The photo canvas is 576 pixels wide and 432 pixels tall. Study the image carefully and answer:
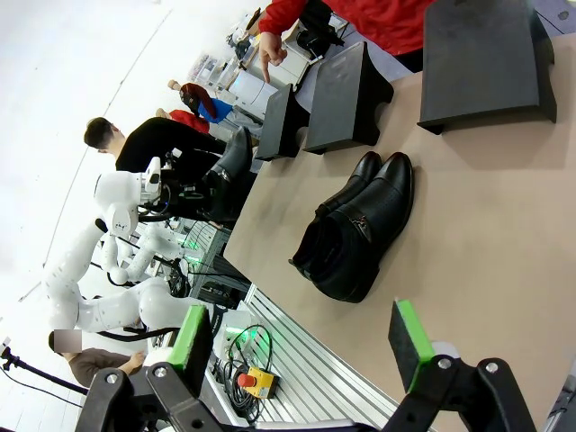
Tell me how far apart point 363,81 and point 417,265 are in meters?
0.413

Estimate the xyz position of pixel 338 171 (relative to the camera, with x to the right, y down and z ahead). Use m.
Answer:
(0.119, -0.120, 0.761)

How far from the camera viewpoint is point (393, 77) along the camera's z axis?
228.2cm

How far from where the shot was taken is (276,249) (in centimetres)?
87.0

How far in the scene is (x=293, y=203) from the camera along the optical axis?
90.2 cm

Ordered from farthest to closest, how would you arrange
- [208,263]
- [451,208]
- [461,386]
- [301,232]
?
[208,263] > [301,232] > [451,208] > [461,386]

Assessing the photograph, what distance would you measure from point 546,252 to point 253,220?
0.934m

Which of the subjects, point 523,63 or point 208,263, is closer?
point 523,63

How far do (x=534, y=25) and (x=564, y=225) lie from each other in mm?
269

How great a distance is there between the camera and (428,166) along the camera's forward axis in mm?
507

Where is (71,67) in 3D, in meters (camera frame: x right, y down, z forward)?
(-3.559, -2.525, 4.069)

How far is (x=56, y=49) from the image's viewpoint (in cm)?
383.7

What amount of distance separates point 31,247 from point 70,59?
3139mm

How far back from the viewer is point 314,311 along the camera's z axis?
0.615m

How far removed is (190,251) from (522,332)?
7.373 ft

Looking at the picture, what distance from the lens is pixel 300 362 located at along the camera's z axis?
806 millimetres

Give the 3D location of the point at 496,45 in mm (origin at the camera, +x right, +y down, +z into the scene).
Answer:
(284, -241, 334)

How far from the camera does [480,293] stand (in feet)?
1.126

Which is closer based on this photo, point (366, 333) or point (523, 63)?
point (523, 63)

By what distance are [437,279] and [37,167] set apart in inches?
223.94

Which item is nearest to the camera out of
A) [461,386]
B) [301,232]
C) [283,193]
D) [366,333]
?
[461,386]

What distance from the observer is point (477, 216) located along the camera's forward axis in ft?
1.275
